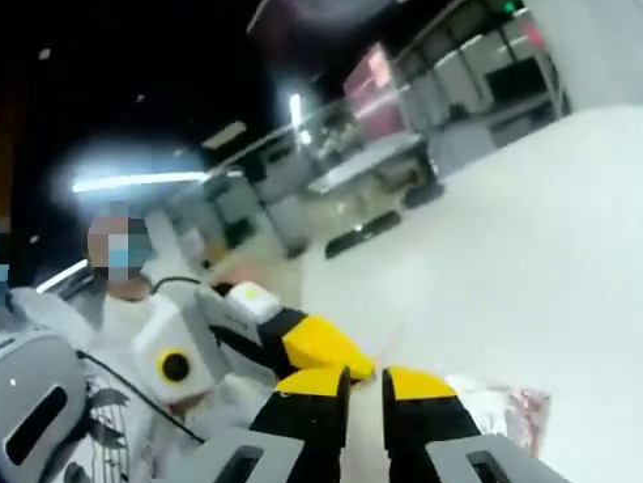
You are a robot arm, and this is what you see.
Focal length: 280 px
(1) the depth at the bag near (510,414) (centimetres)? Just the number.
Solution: 11
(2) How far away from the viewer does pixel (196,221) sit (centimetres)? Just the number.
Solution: 447
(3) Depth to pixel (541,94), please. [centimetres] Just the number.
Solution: 167
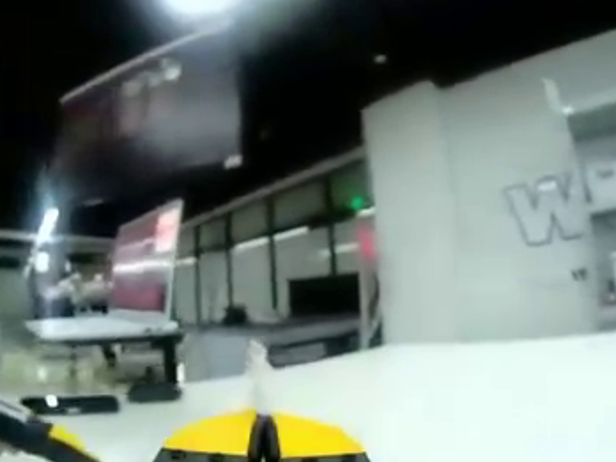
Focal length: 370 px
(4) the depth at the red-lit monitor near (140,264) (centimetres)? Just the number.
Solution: 77
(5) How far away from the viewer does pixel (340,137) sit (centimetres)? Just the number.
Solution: 389
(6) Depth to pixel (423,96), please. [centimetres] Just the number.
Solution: 291
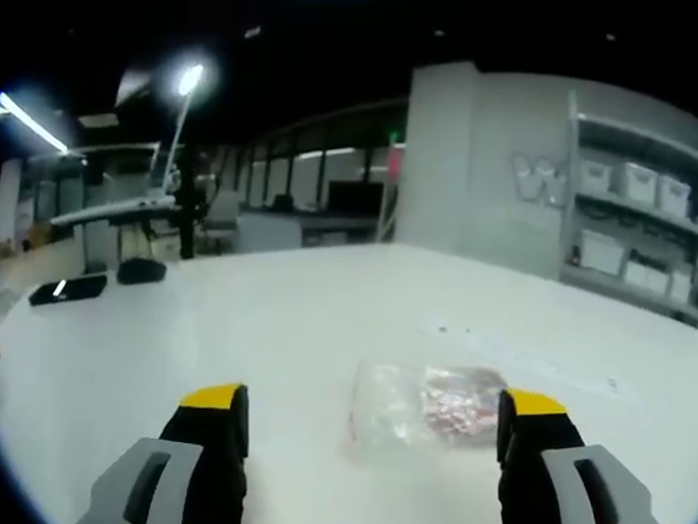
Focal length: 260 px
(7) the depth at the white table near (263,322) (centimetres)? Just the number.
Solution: 29
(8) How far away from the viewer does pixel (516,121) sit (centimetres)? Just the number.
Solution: 187
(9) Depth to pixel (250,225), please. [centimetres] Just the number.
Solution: 245
